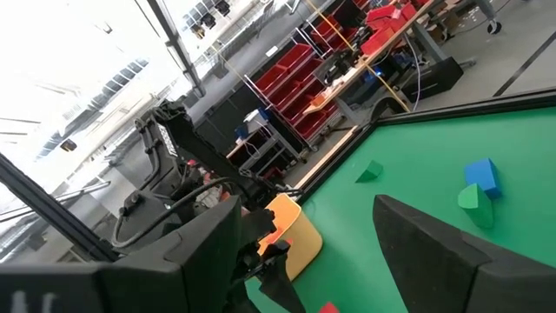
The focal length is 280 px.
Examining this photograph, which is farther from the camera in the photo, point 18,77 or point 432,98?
point 18,77

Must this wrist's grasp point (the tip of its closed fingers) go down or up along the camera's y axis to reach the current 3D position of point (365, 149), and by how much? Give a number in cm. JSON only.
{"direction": "up", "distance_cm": 3.6}

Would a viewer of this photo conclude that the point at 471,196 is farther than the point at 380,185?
No

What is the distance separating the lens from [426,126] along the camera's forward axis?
0.55 meters

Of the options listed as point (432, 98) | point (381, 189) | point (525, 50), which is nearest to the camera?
point (381, 189)

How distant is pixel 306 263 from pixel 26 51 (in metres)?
3.73

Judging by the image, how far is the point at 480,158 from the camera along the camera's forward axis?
371 mm

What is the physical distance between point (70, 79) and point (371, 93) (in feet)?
11.71

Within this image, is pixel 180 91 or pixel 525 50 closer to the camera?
pixel 525 50

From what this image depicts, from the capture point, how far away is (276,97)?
3.69 meters

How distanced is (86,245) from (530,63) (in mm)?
2669

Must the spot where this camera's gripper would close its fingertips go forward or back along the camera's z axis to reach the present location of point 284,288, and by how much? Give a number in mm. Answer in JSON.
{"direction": "forward", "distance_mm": 256}

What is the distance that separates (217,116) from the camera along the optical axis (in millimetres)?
3939

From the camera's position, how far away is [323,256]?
1.538 ft

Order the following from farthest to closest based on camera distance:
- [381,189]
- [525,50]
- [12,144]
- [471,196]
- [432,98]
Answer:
[12,144] → [432,98] → [525,50] → [381,189] → [471,196]

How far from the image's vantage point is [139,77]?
146.68 inches

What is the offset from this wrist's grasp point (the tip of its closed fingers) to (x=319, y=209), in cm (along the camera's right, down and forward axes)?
(7.9, 9.8, 51.3)

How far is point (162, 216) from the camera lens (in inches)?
12.01

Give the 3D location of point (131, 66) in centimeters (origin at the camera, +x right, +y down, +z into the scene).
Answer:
(-187.4, -115.7, 357.4)

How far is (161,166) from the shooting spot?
435 mm

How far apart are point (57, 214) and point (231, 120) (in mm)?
3425

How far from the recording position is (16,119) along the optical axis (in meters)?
3.30

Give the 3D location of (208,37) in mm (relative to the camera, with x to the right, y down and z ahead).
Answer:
(-948, -1626, 3828)

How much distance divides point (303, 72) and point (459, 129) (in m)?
3.32

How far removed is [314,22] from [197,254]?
12.784 feet

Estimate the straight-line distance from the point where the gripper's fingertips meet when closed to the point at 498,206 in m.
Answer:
0.29

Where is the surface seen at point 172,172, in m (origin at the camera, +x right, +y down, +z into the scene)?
(-0.155, 0.022, 0.410)
